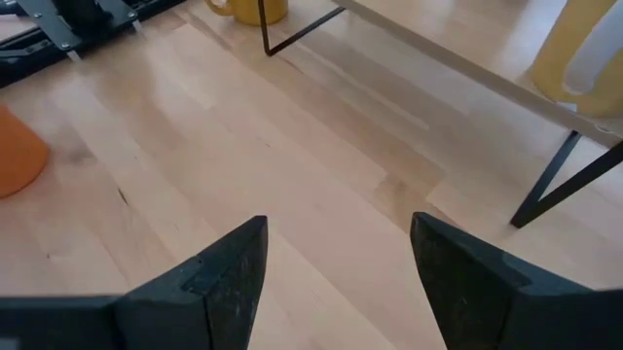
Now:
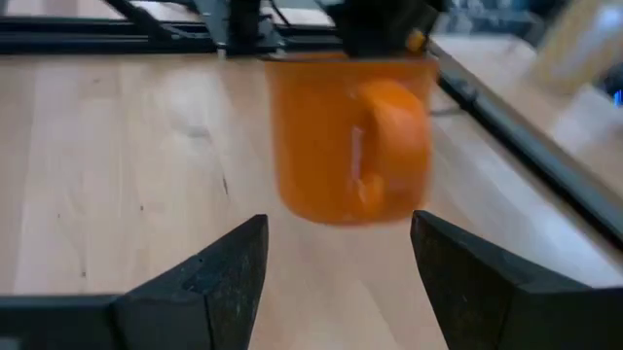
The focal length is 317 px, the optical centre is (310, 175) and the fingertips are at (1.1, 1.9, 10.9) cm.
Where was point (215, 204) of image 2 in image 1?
[120, 221]
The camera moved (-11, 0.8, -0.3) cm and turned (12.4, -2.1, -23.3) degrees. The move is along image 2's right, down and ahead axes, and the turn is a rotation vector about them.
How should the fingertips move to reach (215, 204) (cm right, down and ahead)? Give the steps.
Same point in image 1: (120, 221)
Lens distortion: small
Without the rotation = (120, 221) rotated by (-12.4, 2.1, 23.3) degrees = (114, 211)
Shift in x = 114 - 215 = -101 px
Pixels from centre = 114 - 310 = -196 px
Depth = (focal length · move right - pixels from centre · move ahead) / shift = (317 · (-11) - (-196) · (-0.3)) / (-101) = (-3487 - 58.8) / (-101) = -3545.8 / (-101) = 35.1 cm
Right of the camera = (x - centre x) · depth / focal length = (215 - 310) · 35.1 / 317 = -10.5 cm
Down from the camera = (y - centre y) · depth / focal length = (204 - 175) · 35.1 / 317 = 3.2 cm
From the fingertips = (right, down, depth) - fingertips = (-10.5, 3.2, 35.1) - (1.1, 1.9, 10.9) = (-11.6, 1.3, 24.2) cm
Would closing now pinch that exact spot? no
